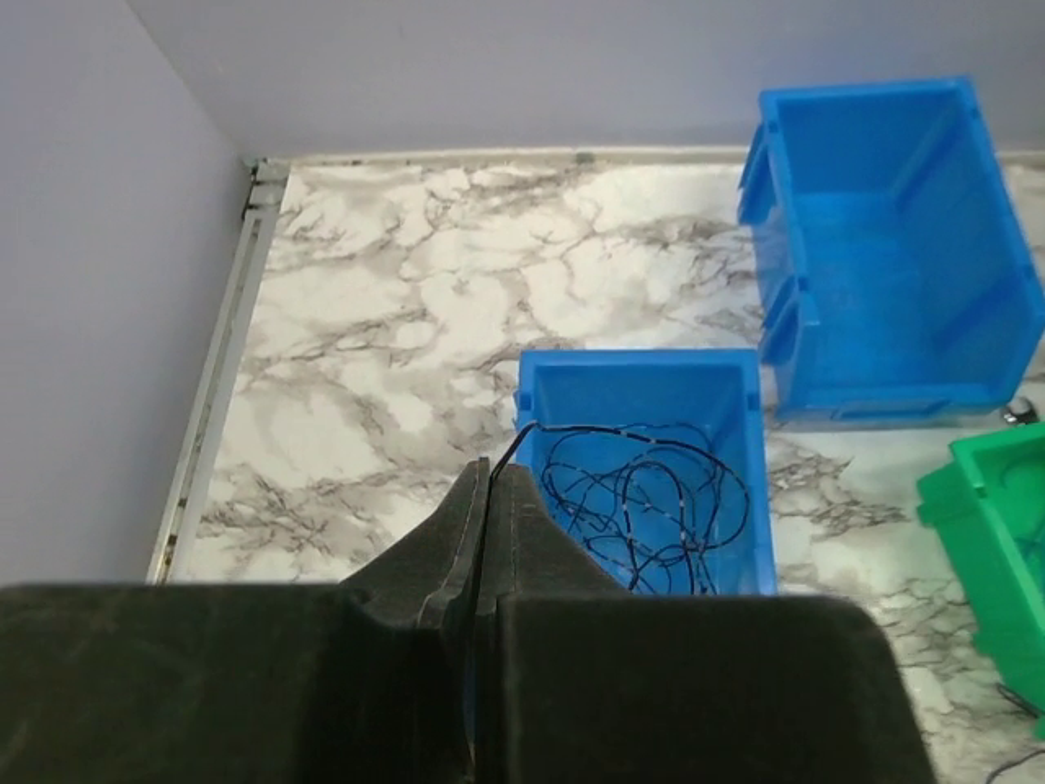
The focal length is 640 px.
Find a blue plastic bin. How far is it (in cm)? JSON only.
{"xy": [902, 289], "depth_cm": 52.8}
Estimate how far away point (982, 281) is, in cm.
44.5
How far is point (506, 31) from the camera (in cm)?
51.7
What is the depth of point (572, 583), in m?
0.08
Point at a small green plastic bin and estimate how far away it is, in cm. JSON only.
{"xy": [985, 498], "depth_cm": 39.0}
